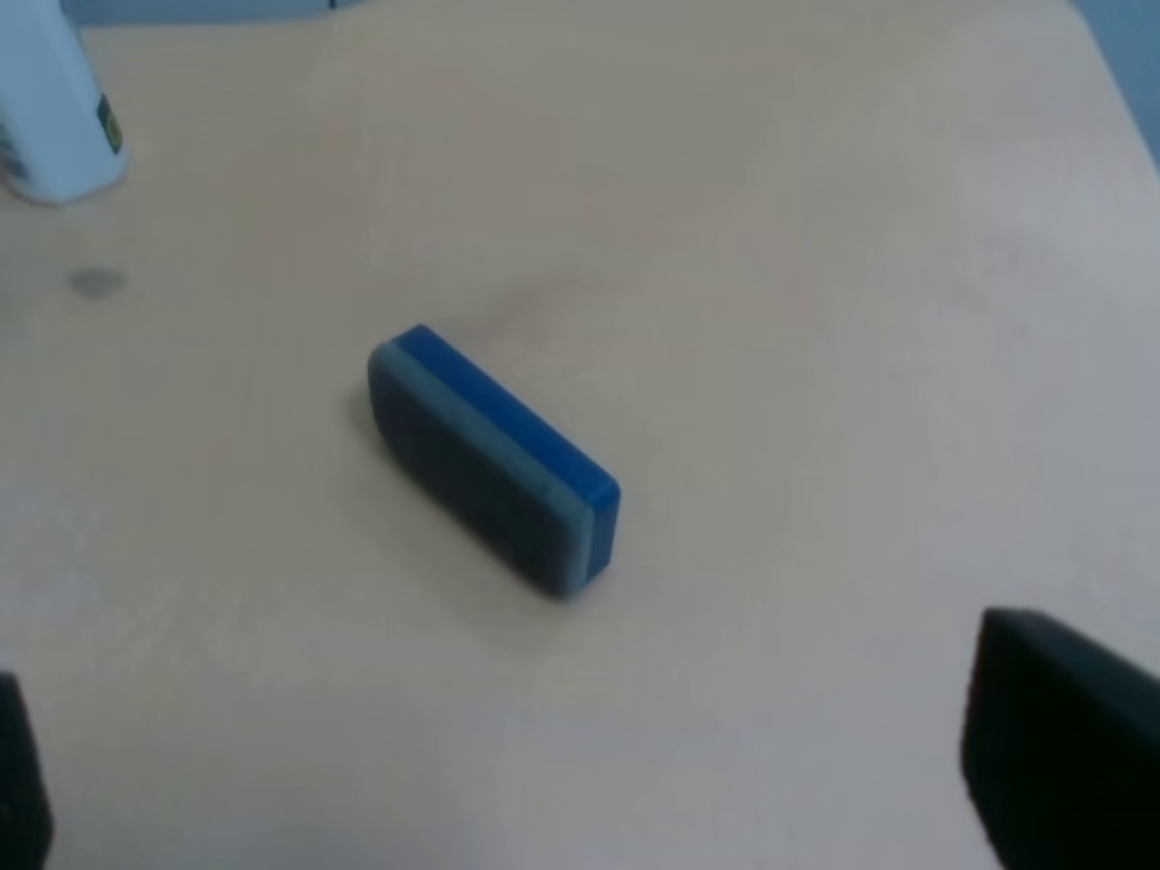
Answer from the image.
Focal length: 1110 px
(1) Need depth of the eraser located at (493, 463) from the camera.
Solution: 38.0 cm
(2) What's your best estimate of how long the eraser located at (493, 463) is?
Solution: 11.3 cm
